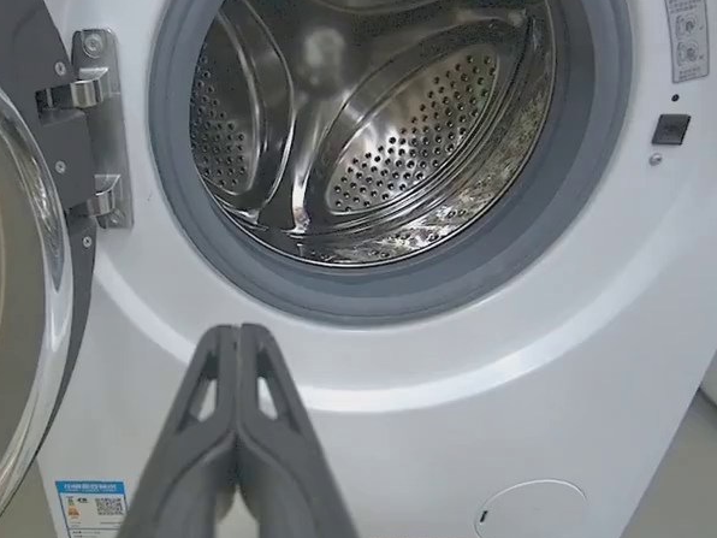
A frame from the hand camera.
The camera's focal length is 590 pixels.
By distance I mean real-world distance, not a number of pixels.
Can you estimate how far point (679,319) is from point (535,158)? Round it. Reply in plain English.
Point (535,158) and point (679,319) sit about 0.18 m from each other.

Can you estimate how far point (711,307) is from point (598,118)? Round it. Reply in plain English.
Point (598,118) and point (711,307) sit about 0.20 m from each other.

Can you estimate how far point (503,307) is from point (531,415)? Round it. Reply in plain English.
Point (531,415) and point (503,307) sit about 0.11 m from each other.

Quick one: point (711,307) nearer the lens than point (598,118)? Return a boolean.
False

